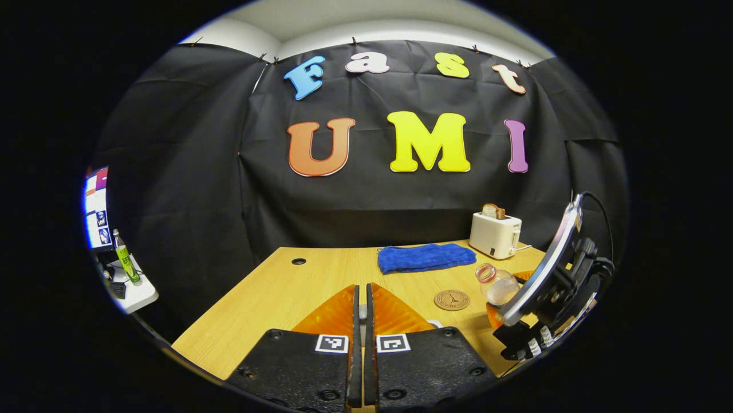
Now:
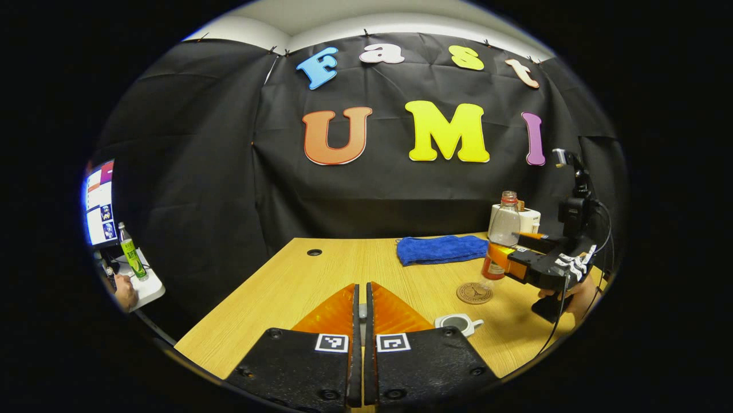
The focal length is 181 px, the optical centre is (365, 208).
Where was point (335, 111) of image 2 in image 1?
[319, 122]
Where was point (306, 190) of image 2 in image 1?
[290, 201]
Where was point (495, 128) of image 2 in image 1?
[476, 137]
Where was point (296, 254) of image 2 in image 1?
[282, 263]
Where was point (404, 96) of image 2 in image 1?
[387, 107]
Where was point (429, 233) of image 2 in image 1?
[409, 242]
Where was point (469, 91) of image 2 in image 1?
[452, 100]
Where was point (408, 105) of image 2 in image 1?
[390, 116]
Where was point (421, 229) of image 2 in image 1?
[401, 239]
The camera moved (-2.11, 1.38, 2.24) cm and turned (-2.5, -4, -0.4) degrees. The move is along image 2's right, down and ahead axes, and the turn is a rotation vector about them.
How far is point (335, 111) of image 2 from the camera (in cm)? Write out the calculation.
Same point in image 1: (319, 122)
Lens distortion: too large to triangulate
Estimated depth ≈ 68.1 cm
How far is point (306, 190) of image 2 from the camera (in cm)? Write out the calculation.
Same point in image 1: (290, 201)
Lens distortion: small
With the camera's turn undone = (290, 201) rotated by (2.5, 4, 0.4) degrees = (304, 193)
Disparity in y = 193 - 190 = 3 px, too small to triangulate
Estimated depth ≈ 70.4 cm
